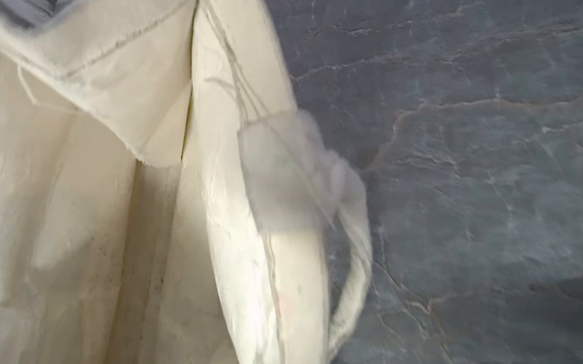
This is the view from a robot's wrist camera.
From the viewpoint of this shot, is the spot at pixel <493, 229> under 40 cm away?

Yes

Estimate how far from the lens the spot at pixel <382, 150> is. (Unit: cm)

30 cm

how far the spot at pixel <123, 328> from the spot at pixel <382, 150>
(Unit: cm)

27 cm

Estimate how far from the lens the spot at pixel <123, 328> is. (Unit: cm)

35 cm

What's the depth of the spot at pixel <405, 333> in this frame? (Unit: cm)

28 cm

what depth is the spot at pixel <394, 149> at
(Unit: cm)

30 cm

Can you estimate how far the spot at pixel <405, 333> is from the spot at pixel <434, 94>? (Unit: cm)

15 cm

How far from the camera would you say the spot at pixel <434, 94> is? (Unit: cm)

30 cm

